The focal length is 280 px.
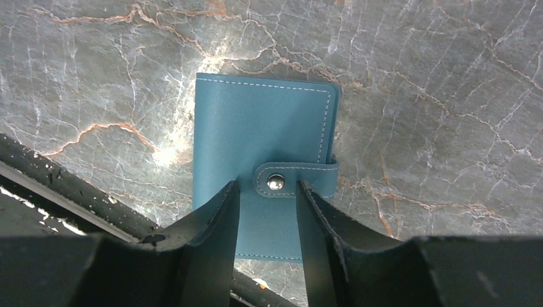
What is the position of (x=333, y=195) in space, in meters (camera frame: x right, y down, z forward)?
(0.039, 0.025, 0.168)

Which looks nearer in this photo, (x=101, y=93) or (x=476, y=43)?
(x=476, y=43)

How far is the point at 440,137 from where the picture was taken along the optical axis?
0.512 ft

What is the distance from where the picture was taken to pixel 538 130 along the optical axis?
0.151 metres

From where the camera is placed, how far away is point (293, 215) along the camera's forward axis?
161 millimetres

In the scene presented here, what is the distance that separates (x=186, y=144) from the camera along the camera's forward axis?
16.8cm

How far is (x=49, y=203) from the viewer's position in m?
0.189

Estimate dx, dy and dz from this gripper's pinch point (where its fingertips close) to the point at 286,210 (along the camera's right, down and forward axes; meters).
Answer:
(0.011, 0.016, 0.011)

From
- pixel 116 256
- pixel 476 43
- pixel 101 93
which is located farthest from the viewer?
pixel 101 93

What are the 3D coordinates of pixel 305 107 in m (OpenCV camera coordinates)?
(0.019, -0.025, 0.148)

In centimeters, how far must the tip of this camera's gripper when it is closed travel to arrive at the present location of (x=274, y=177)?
0.6

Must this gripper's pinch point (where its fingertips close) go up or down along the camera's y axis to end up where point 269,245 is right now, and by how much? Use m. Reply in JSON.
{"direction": "down", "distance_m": 0.038}

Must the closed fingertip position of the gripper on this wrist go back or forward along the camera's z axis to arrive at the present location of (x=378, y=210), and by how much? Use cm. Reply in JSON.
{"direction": "forward", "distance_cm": 2.0}

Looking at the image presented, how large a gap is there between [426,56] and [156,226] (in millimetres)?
195

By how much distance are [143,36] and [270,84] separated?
0.253 feet

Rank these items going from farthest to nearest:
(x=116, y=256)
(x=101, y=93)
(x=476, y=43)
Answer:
(x=101, y=93) > (x=476, y=43) > (x=116, y=256)

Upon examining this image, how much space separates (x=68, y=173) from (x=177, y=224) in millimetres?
142

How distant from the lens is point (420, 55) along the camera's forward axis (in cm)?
14.6

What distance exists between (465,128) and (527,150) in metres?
0.038

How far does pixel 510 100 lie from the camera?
5.85 inches

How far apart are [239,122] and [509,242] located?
0.428 ft

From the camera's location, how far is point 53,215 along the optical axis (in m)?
0.187

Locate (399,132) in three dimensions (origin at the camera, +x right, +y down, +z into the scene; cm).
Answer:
(7.4, -1.3, 15.7)

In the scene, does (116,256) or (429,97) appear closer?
(116,256)

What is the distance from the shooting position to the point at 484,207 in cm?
16.4
